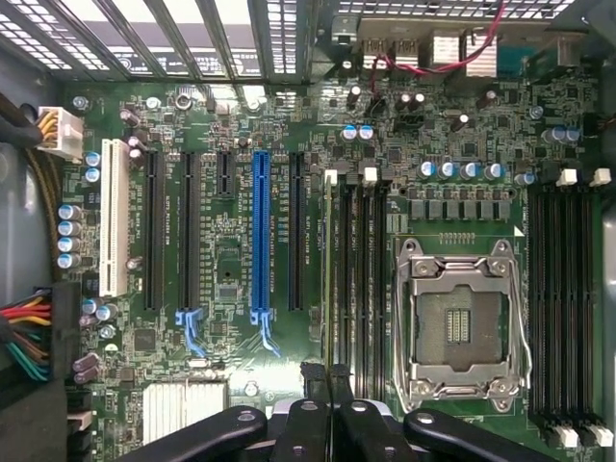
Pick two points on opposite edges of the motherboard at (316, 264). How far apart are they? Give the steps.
Actual span ≈ 31.5 cm
Opposite edges: (61, 264), (598, 264)
Span in the image = 598 - 61 = 537 px
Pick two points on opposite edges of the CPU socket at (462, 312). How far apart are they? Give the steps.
Actual span ≈ 8.3 cm
Opposite edges: (461, 397), (463, 255)
Span in the image = √((463 - 461)² + (397 - 255)²) = 142 px
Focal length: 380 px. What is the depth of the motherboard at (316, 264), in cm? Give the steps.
Depth = focal length · actual span / span in the image = 380 · 31.5 / 537 = 22.3 cm
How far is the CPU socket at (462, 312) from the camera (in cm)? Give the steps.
Depth = focal length · actual span / span in the image = 380 · 8.3 / 142 = 22.2 cm
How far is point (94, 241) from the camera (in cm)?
21.8
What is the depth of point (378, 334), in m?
0.221
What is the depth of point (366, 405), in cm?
10.3
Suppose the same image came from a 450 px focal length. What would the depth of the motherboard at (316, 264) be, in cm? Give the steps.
Depth = focal length · actual span / span in the image = 450 · 31.5 / 537 = 26.4 cm
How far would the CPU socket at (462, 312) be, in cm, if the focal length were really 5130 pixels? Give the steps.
Depth = focal length · actual span / span in the image = 5130 · 8.3 / 142 = 299.9 cm
